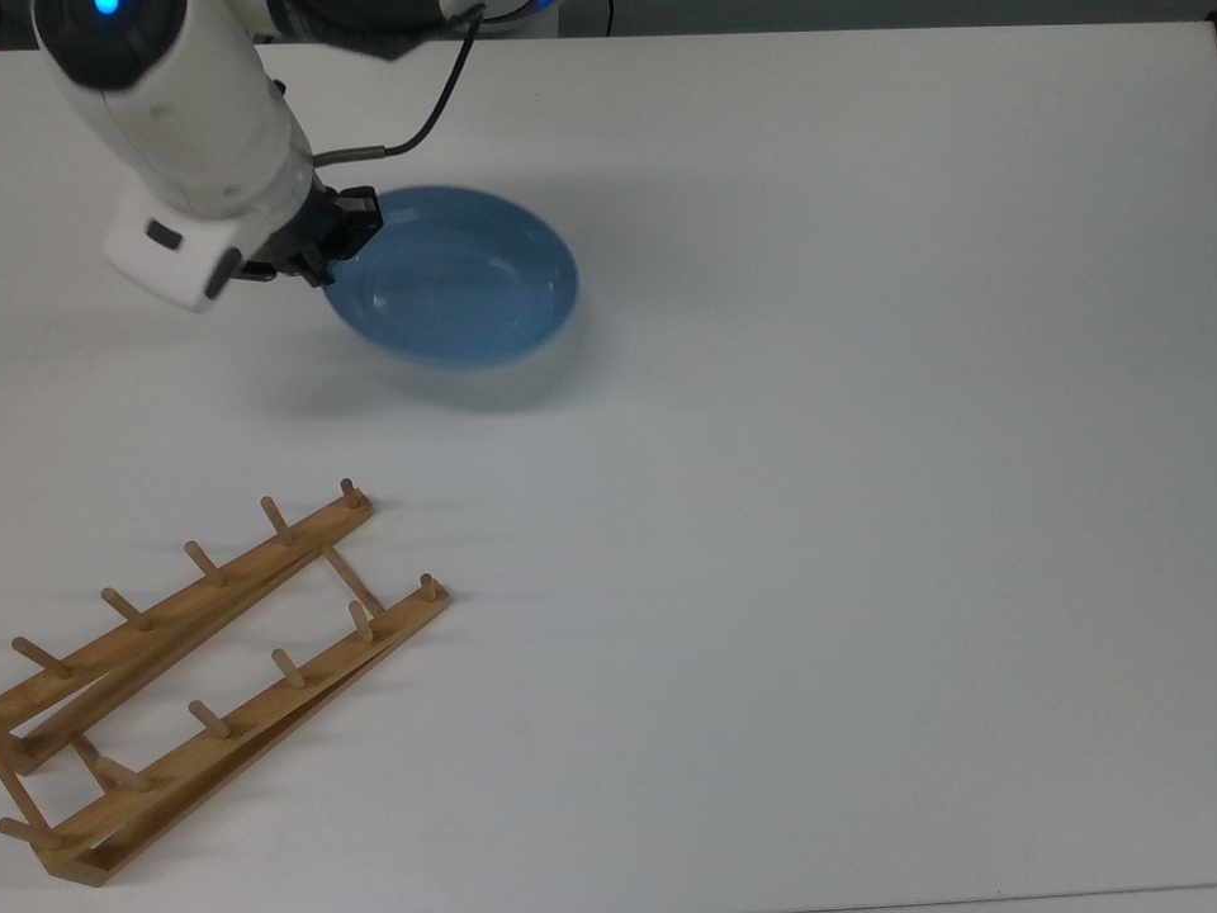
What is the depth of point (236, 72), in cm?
52.6
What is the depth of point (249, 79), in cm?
53.8
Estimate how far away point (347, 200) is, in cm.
74.1
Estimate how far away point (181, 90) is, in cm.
50.0
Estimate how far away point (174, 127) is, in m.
0.517
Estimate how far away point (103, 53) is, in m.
0.485
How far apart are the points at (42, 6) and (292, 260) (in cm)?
29.0
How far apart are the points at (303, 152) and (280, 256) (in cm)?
8.7
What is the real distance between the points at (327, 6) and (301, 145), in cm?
9.8
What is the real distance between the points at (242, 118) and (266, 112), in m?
0.023
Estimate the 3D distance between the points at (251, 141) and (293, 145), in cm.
5.0
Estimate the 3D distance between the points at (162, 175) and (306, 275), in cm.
25.0
